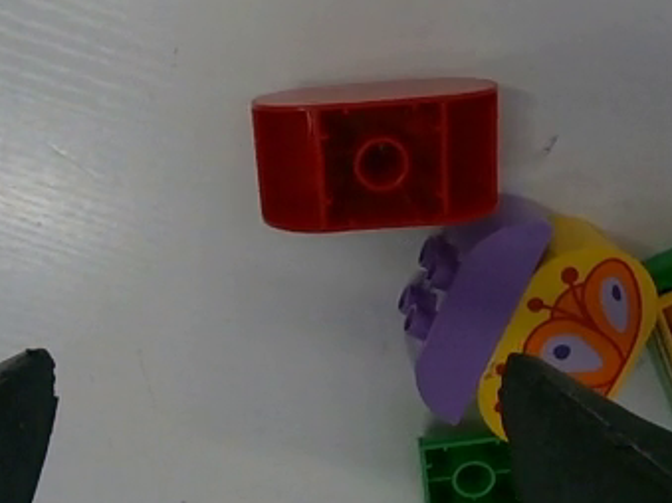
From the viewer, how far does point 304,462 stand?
10.34 inches

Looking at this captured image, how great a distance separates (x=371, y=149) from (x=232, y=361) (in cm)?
9.3

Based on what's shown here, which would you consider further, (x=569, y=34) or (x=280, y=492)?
(x=280, y=492)

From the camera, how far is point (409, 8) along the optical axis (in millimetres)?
218

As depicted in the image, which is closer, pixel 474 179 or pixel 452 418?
pixel 474 179

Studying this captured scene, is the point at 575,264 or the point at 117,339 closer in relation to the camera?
the point at 575,264

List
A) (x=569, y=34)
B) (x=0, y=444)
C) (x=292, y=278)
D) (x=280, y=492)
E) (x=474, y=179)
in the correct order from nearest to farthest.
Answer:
(x=0, y=444), (x=474, y=179), (x=569, y=34), (x=292, y=278), (x=280, y=492)

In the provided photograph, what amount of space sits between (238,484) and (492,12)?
172 mm

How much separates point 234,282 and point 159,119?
2.14 inches

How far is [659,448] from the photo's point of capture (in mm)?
96

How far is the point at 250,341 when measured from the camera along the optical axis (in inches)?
9.77

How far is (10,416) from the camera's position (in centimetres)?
12.6

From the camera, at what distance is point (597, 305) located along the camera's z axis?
21.4 cm

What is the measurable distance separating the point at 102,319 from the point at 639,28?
18.1 centimetres

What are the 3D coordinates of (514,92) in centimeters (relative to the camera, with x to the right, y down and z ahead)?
(5.1, -4.6, 22.6)

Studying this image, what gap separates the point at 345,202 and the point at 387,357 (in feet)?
0.24

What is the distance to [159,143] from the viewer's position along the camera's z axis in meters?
0.23

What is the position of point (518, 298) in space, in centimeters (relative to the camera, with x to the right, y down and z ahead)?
(4.9, 1.3, 21.3)

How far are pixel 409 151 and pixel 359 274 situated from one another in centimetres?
5.9

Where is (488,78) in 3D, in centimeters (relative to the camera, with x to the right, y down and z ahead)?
(4.3, -4.9, 22.5)

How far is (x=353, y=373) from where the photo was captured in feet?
0.83

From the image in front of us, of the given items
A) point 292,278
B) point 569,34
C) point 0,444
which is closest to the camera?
point 0,444

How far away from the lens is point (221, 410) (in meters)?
0.26
